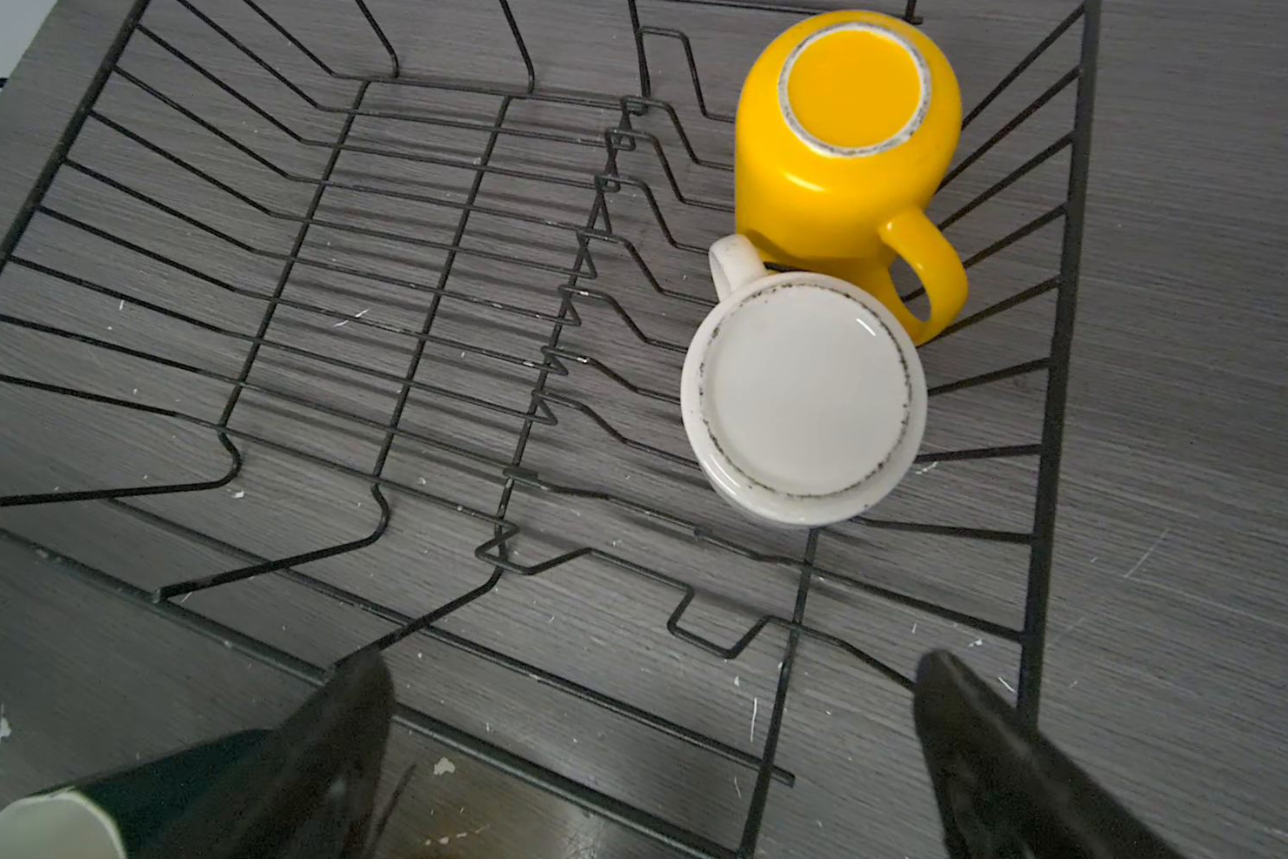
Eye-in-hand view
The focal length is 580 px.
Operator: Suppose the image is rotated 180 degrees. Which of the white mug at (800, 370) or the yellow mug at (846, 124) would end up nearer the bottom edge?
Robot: the yellow mug
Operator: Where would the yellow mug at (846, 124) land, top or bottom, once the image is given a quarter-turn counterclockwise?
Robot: top
